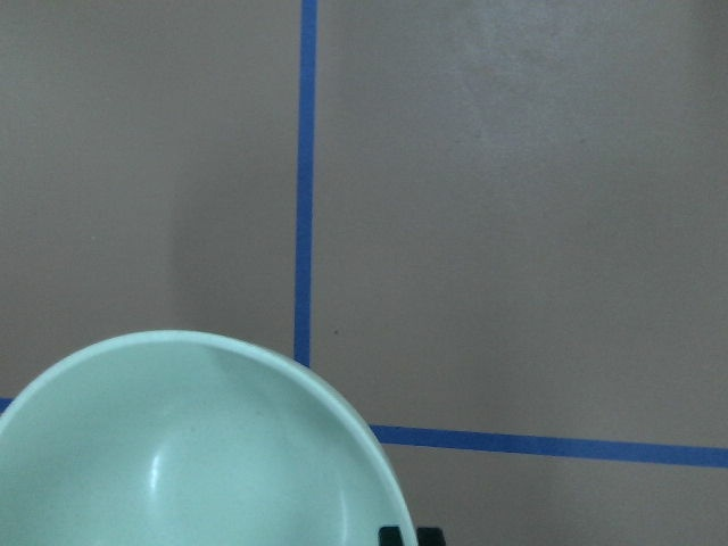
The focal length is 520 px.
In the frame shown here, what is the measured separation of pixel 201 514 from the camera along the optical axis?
0.190 metres

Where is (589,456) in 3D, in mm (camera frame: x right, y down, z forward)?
(118, 97, 275)

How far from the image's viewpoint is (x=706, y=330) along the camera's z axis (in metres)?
0.265

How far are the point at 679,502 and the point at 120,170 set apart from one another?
0.371 metres

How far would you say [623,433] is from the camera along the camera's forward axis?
0.892 feet

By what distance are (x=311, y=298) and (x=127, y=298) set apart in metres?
0.120

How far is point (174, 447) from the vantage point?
192 millimetres

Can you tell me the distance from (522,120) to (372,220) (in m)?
0.099

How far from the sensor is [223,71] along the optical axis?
32.1 cm

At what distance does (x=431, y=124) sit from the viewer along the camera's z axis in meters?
0.296

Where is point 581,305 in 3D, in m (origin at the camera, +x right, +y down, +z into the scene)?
(0.115, 0.018, 0.278)

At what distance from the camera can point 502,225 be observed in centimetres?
28.7

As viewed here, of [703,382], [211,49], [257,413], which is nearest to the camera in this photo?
[257,413]

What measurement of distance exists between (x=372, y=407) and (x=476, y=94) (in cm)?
18.5

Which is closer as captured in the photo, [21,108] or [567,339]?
[567,339]

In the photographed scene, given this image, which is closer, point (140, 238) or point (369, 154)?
point (369, 154)

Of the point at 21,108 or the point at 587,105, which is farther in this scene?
the point at 21,108

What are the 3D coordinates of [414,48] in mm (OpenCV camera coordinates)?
(29, -127, 299)

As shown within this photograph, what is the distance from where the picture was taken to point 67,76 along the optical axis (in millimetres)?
343

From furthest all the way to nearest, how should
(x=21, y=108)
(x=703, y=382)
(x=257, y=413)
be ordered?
(x=21, y=108) → (x=703, y=382) → (x=257, y=413)

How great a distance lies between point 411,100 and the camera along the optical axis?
29.8 centimetres

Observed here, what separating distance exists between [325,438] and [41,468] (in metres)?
0.096

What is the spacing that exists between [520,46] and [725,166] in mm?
122
